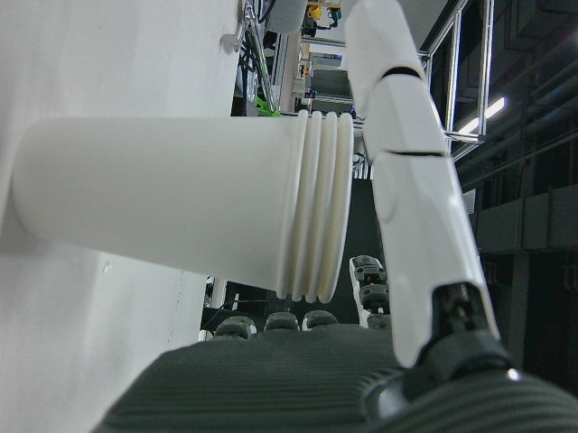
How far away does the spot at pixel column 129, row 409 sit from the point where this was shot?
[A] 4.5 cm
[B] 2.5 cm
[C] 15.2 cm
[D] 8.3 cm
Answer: D
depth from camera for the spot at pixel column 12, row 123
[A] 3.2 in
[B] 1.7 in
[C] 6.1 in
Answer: C
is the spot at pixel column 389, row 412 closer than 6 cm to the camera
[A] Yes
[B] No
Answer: B
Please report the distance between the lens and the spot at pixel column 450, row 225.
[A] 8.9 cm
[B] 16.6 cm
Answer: A
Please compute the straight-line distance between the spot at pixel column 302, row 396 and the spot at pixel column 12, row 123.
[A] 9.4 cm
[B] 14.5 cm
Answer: B
